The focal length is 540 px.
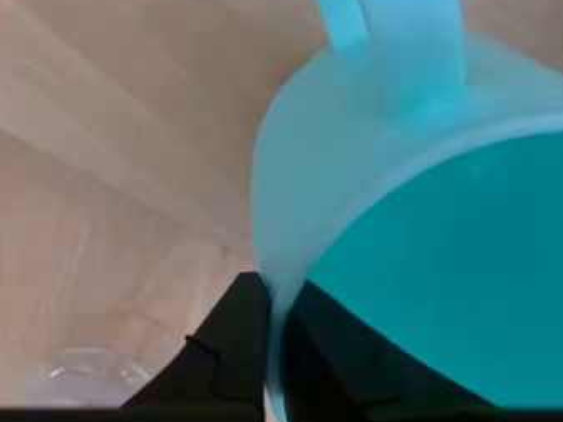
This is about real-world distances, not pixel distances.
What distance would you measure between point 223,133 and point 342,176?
93 millimetres

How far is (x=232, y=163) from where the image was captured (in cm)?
18.0

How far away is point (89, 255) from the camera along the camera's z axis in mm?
231

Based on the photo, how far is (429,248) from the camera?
0.146 metres

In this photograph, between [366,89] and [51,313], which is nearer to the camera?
[366,89]

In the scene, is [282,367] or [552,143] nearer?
[282,367]

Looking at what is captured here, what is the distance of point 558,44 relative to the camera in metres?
0.177

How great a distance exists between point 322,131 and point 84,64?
0.097m

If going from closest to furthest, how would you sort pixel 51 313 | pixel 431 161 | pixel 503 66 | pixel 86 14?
pixel 431 161 < pixel 503 66 < pixel 86 14 < pixel 51 313

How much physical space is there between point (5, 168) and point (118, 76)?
0.085m

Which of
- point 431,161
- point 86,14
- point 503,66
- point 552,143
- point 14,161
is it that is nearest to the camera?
point 431,161

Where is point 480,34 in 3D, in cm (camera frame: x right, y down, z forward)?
(6.1, -5.5, 17.5)

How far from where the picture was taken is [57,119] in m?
0.171

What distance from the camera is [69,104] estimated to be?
0.170m

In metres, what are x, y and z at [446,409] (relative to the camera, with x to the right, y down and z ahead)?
(0.017, 0.021, 0.060)

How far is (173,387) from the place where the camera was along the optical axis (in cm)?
6.1

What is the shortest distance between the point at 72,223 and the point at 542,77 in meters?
0.187

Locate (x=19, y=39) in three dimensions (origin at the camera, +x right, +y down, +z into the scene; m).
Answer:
(-0.084, -0.055, 0.164)

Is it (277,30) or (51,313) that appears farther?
(51,313)

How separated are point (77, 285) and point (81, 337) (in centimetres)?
2.6

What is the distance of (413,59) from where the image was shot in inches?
3.33

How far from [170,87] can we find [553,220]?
114mm

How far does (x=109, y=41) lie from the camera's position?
0.545 ft
